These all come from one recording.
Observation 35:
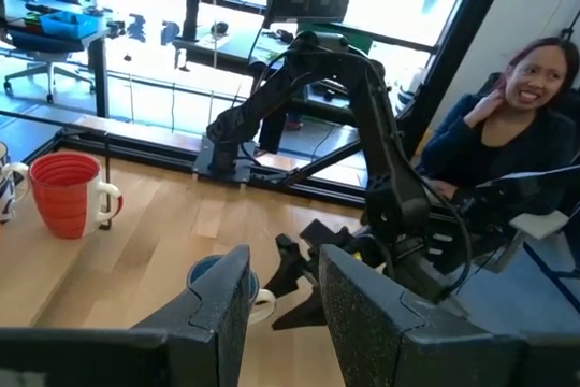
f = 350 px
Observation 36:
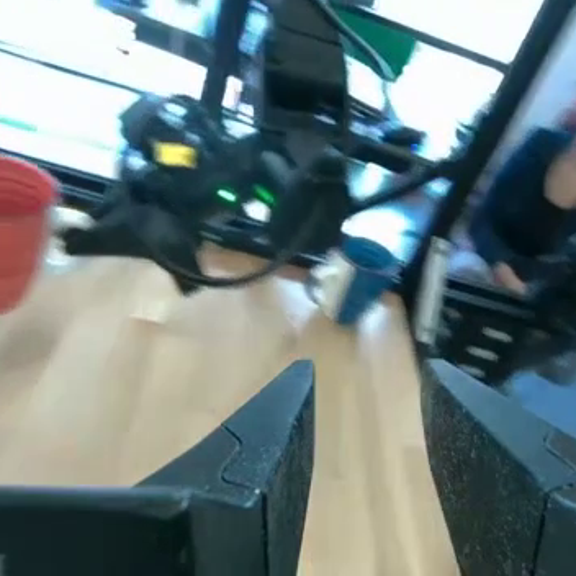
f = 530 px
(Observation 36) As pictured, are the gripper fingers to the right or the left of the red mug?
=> right
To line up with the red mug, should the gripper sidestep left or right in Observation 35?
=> left
